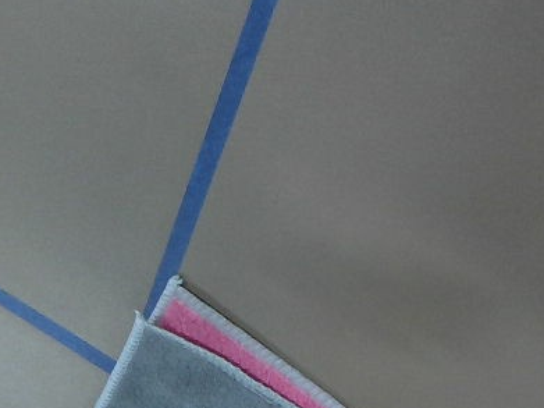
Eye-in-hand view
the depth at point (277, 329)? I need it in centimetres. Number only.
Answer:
30.1
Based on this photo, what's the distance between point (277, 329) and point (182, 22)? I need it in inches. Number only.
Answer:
5.7
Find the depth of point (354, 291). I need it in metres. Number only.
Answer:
0.280
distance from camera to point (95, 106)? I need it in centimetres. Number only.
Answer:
30.9
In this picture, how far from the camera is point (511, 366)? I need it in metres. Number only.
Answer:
0.260
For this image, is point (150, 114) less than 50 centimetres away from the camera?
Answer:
yep
